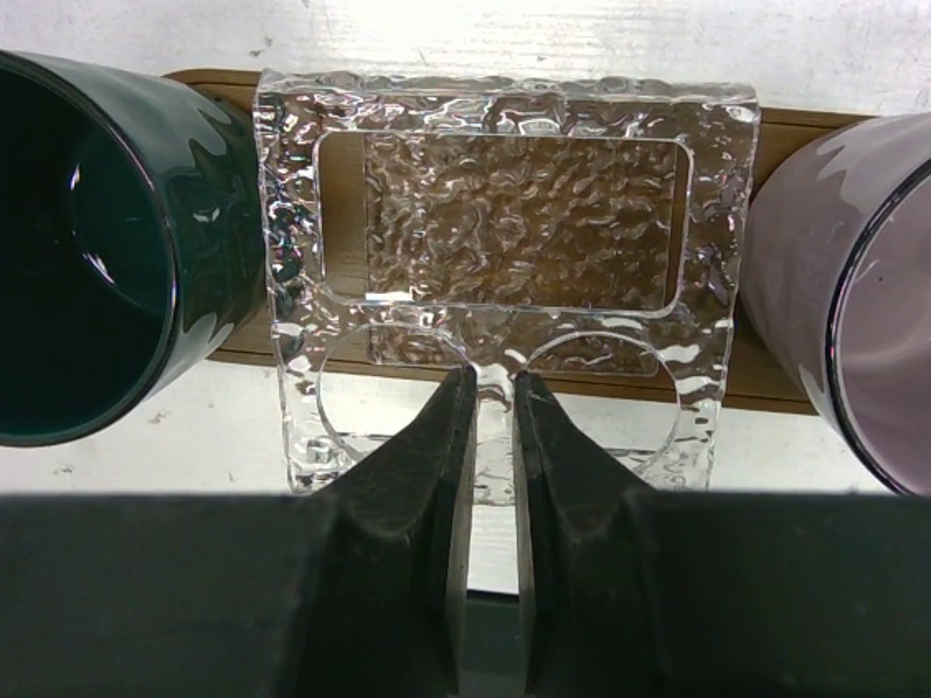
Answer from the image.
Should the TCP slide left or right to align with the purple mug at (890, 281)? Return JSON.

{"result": "right"}

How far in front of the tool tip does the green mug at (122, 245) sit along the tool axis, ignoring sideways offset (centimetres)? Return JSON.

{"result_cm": 7.4}

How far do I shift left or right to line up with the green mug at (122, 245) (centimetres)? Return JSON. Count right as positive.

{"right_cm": -12.7}

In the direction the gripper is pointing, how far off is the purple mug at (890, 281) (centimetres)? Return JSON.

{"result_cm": 5.6}

